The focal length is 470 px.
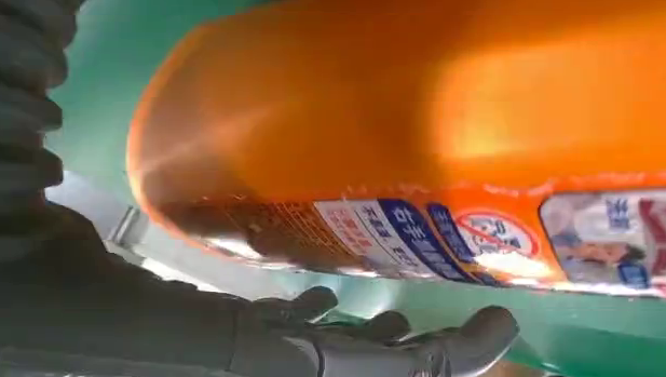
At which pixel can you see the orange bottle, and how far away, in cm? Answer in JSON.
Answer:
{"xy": [529, 107], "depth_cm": 6.1}

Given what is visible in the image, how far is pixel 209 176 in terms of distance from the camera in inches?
4.18

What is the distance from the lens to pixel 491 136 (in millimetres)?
64

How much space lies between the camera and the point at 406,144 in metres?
0.07

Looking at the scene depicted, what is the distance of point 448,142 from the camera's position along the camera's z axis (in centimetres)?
6.9
